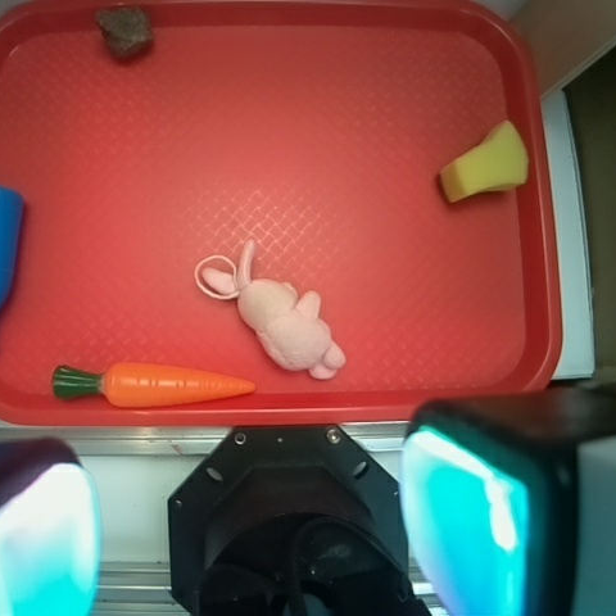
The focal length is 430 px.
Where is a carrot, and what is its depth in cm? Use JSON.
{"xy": [164, 385], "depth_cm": 26.0}
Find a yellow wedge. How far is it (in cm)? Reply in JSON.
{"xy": [487, 164], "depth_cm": 27.4}
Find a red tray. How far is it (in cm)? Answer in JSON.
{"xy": [249, 412], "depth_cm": 26.5}
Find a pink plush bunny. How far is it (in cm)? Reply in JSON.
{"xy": [288, 320], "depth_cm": 24.9}
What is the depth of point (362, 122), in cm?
29.6
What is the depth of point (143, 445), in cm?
27.8
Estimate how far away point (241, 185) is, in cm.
29.1
